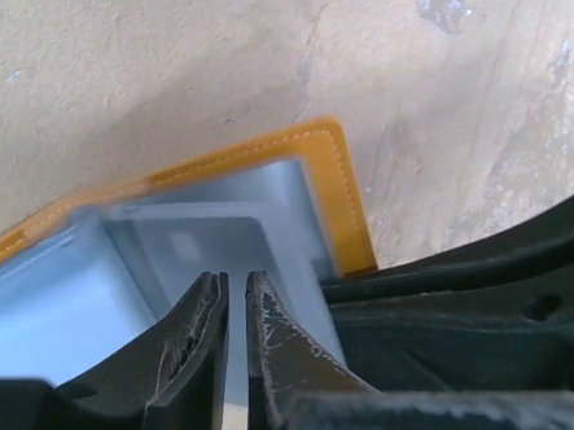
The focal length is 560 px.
Estimate the camera's range to the spot at (274, 238).
A: 9.9cm B: 16.2cm
B

Let me know the depth of the spot at (211, 188).
A: 17.8cm B: 6.2cm C: 10.5cm
A

Taking depth into account, what's the distance between the spot at (351, 144) and the spot at (211, 188)?
A: 21.6cm B: 12.9cm C: 7.8cm D: 36.0cm
C

Compare the spot at (351, 144) with the spot at (351, 332): which one is closer to the camera?
A: the spot at (351, 144) B: the spot at (351, 332)
B

Is the spot at (26, 145) less than 25cm from the camera?
A: No B: Yes
B

I want to know how far the spot at (90, 158) is from the camera.
A: 9.3cm B: 16.6cm
B

Looking at this photo, what's the depth of the spot at (5, 358)?
A: 10.1cm B: 16.4cm
B

